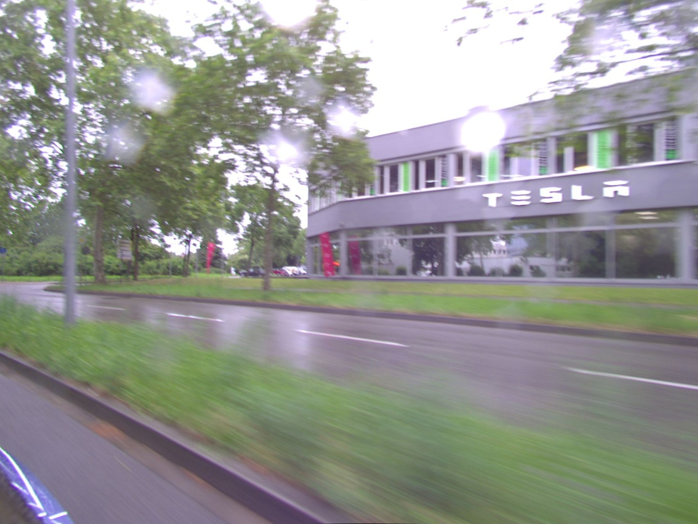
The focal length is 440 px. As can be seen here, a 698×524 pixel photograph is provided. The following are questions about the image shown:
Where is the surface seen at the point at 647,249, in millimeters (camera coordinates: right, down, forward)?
(12203, -511, 17296)

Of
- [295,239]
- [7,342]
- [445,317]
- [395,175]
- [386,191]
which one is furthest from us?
[295,239]

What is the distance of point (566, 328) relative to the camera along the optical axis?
9.02 meters

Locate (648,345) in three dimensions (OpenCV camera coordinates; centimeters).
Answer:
(553, 150, 783)

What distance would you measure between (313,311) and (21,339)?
7.74 metres

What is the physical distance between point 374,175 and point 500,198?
22.2 feet

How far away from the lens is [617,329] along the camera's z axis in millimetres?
8445

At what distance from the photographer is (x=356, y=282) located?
26.5 meters

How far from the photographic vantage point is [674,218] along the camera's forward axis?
16.7 meters

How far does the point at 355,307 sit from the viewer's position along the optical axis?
13.1 metres

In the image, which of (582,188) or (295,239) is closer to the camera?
(582,188)

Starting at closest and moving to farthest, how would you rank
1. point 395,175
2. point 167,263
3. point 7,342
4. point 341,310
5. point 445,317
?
point 7,342 < point 445,317 < point 341,310 < point 395,175 < point 167,263

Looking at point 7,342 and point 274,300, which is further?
point 274,300

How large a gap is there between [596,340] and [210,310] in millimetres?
12577

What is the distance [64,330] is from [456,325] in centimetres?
826

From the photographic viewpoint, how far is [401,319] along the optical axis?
11.6 metres

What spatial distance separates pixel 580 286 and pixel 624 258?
2054 millimetres

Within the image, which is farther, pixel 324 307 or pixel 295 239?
pixel 295 239

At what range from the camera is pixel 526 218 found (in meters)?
20.1

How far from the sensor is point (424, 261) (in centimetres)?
5748

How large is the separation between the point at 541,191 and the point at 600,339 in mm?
12877

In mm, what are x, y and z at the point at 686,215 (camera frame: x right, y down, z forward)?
(13187, -1741, 16469)

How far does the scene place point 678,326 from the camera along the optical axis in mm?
7944
